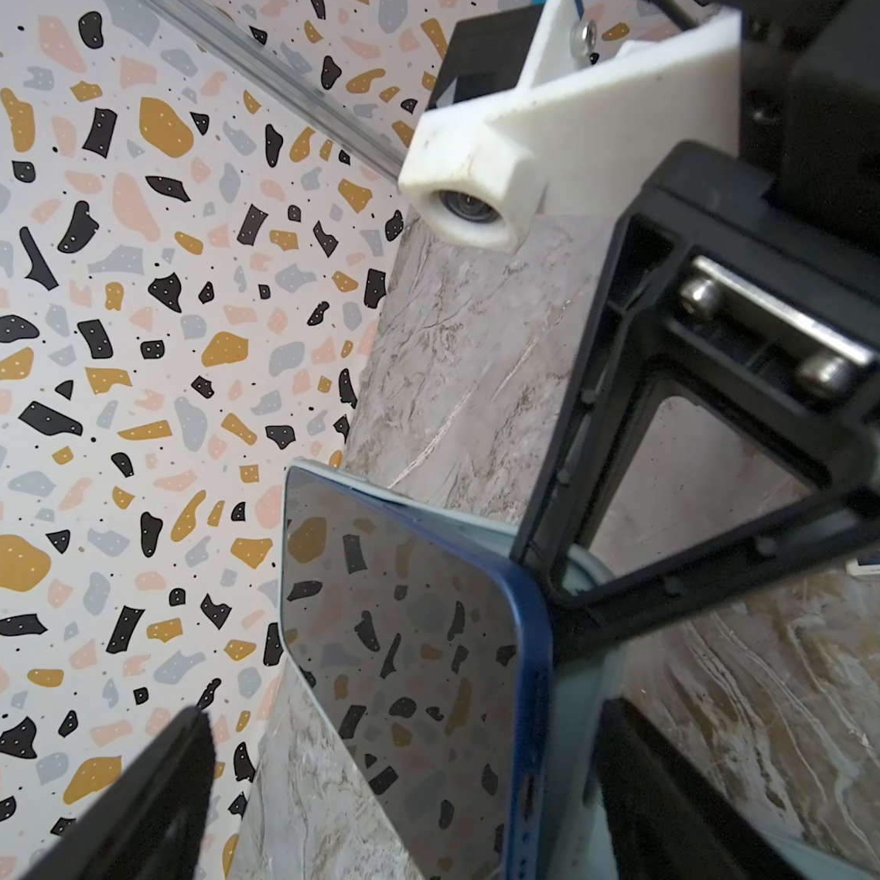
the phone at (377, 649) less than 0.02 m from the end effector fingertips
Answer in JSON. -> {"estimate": false}
